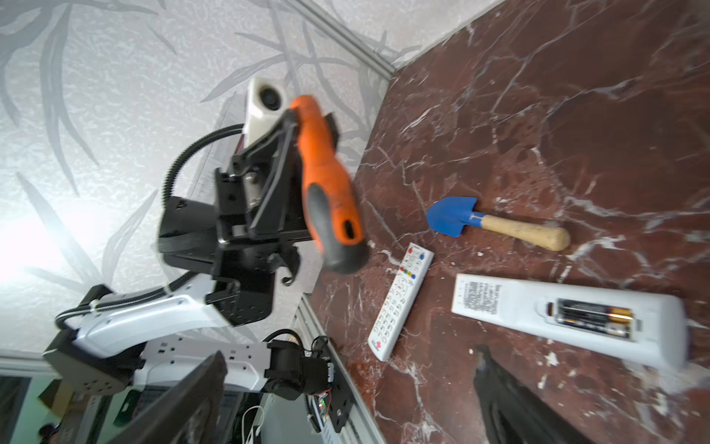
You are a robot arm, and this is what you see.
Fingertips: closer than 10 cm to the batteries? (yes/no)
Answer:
No.
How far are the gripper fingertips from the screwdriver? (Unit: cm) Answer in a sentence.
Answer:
The separation between the fingertips and the screwdriver measures 8 cm.
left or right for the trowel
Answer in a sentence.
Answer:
With the gripper as reference, the trowel sits to the right.
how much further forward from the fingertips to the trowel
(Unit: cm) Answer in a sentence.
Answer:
Along the tool axis, the trowel sits beyond the tool tip by 28 cm.
